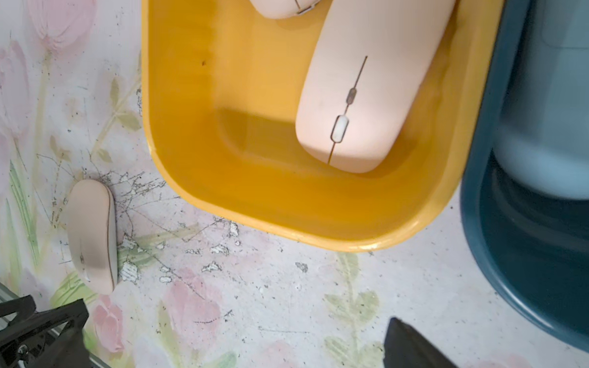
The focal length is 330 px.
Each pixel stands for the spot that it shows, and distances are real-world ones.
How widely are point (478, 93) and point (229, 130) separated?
15.3cm

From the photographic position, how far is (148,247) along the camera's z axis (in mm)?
297

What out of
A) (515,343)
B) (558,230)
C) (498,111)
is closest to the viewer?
(498,111)

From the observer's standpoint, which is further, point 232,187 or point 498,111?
point 232,187

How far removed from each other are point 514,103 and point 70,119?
1.141ft

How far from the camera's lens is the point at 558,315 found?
0.144m

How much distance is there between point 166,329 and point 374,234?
246 millimetres

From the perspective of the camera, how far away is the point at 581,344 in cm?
14.0

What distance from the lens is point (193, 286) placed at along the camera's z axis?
287mm

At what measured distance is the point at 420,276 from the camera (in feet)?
0.727

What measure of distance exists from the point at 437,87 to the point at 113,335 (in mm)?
374

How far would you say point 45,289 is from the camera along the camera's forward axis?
0.376m

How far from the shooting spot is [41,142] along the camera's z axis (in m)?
0.320

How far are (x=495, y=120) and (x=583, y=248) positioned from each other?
0.096 m

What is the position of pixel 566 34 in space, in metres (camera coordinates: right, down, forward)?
(0.100, -0.054, 0.143)

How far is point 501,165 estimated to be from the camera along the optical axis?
0.606ft

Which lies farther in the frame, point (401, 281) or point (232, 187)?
point (401, 281)

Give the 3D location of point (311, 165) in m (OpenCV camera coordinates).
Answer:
(0.009, -0.012, 0.224)

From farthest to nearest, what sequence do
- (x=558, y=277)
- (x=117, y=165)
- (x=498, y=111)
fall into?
(x=117, y=165)
(x=558, y=277)
(x=498, y=111)

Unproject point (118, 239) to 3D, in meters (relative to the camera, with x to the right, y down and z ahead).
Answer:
(-0.176, 0.052, 0.308)

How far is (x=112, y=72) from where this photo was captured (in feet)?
0.870

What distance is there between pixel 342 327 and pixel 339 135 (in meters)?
0.130

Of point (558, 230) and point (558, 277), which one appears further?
point (558, 230)
